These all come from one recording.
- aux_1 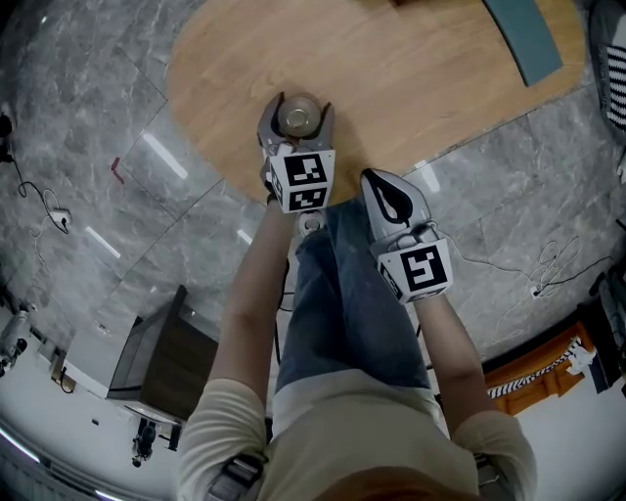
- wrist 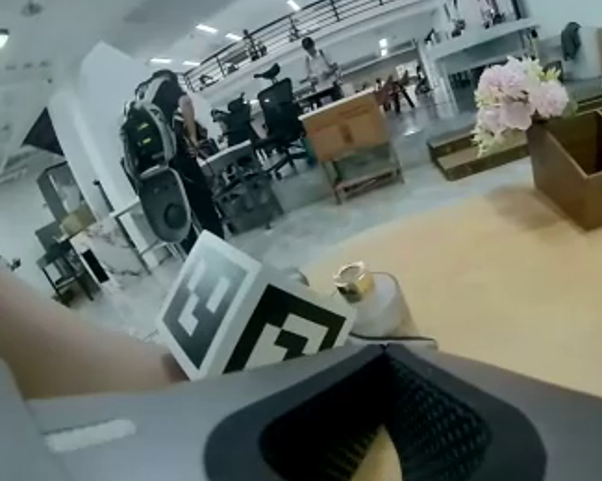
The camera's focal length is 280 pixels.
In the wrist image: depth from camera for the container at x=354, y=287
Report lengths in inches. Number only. 8.7
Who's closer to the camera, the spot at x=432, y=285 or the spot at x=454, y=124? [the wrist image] spot at x=432, y=285
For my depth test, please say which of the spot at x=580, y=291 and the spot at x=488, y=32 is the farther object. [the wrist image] spot at x=488, y=32
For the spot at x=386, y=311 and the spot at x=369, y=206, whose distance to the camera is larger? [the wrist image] spot at x=369, y=206
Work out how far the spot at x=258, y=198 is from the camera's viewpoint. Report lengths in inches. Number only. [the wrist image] 105.1
